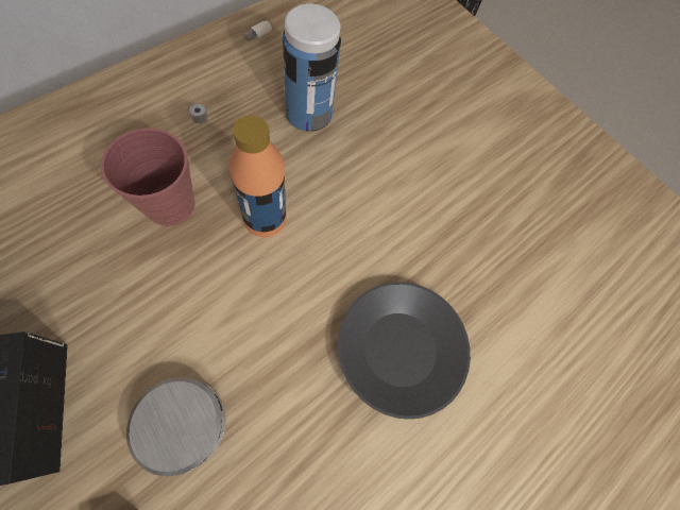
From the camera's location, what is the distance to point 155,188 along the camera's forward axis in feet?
1.618

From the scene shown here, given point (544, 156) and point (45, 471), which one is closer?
point (45, 471)

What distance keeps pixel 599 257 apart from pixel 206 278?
493 millimetres

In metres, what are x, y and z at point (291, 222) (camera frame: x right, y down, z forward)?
(-0.060, -0.040, 0.500)

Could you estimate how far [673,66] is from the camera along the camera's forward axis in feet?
6.650

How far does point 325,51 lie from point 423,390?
37.7 centimetres

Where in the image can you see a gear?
[198,114]

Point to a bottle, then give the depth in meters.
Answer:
[258, 177], 0.375 meters

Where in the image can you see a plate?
[404, 350]

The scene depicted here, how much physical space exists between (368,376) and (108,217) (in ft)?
1.154

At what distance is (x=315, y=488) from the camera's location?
39.8cm

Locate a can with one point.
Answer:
(175, 426)

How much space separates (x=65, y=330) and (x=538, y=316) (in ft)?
1.740

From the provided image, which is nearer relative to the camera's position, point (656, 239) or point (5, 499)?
point (5, 499)

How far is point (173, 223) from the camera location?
0.477 meters

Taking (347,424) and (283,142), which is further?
(283,142)

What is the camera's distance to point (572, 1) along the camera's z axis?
2132mm

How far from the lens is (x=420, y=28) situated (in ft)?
2.123

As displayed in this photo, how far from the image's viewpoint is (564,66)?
1948 millimetres

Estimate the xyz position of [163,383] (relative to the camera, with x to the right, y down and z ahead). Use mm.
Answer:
(-169, 122, 388)

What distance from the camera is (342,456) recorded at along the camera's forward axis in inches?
16.16
